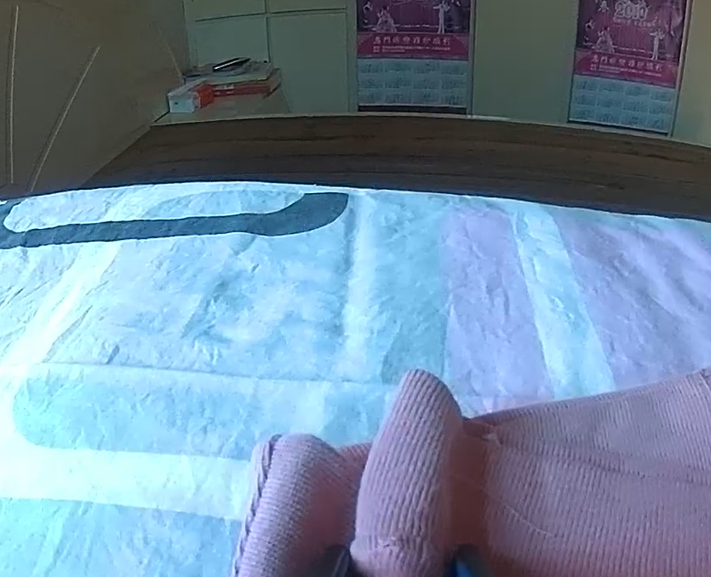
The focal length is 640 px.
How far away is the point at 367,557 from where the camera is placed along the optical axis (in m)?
0.13

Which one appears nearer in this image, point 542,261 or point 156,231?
point 542,261

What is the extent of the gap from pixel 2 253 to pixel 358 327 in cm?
23.3

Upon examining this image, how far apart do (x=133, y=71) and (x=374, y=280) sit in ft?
5.68

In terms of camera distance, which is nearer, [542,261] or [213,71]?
[542,261]

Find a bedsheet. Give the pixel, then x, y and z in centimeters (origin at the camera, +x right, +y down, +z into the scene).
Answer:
(216, 316), at (-6.0, 1.1, 27.0)

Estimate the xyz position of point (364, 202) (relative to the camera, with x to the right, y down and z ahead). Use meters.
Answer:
(0.005, -0.050, 0.362)

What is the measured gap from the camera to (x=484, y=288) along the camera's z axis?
0.917 ft

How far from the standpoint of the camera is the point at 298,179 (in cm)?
138.5

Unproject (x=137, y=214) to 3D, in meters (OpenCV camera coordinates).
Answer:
(-0.131, -0.048, 0.367)

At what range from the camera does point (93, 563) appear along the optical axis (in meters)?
0.17

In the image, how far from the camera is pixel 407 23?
2096mm

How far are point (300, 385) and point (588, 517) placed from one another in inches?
4.39

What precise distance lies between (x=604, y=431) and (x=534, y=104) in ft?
7.16

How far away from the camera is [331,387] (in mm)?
226

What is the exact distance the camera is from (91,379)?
9.30 inches

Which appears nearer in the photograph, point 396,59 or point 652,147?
point 652,147

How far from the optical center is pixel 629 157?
1500 mm
